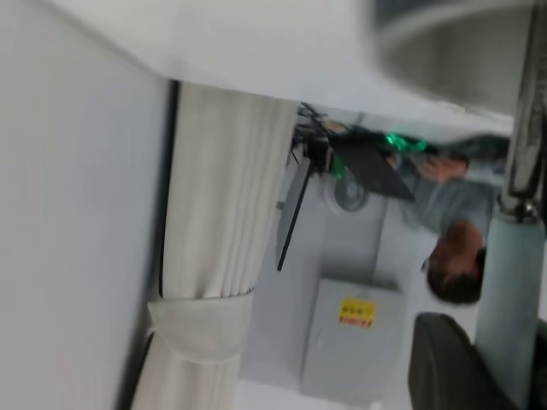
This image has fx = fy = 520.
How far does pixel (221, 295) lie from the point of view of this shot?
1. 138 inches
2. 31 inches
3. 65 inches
2. 31 inches
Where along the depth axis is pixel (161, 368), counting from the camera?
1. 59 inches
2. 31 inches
2. 31 inches
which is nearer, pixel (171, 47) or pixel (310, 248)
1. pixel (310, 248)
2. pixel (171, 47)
2. pixel (171, 47)
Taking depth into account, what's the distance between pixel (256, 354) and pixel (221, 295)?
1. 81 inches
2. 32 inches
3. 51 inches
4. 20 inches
1. 81 inches
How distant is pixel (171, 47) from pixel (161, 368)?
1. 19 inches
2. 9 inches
1. 19 inches
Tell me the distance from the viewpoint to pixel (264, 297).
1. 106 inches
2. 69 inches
1. 106 inches
